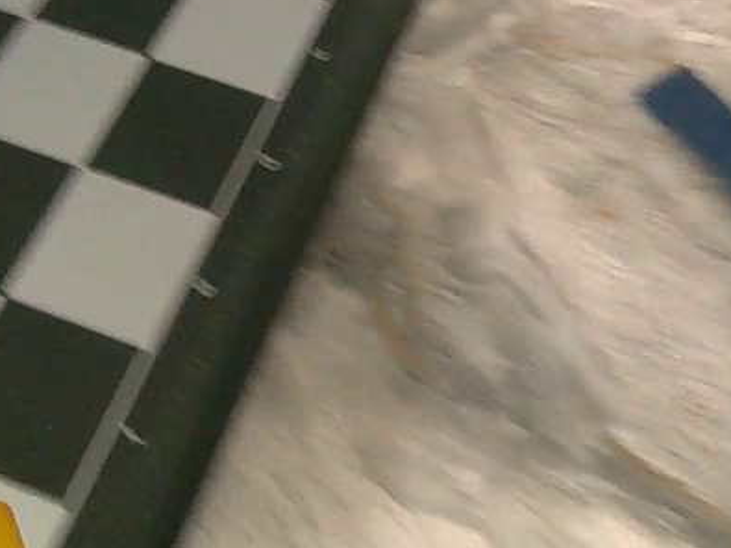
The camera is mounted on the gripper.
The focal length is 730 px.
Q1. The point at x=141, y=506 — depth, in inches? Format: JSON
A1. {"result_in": 7}

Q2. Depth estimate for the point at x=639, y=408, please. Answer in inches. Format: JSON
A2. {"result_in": 9}

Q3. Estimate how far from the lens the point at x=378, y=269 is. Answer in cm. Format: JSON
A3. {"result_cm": 23}

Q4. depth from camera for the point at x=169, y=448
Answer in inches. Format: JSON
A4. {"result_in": 7}

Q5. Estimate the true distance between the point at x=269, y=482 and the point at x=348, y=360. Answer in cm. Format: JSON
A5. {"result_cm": 4}

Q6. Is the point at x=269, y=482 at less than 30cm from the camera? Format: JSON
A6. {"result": true}

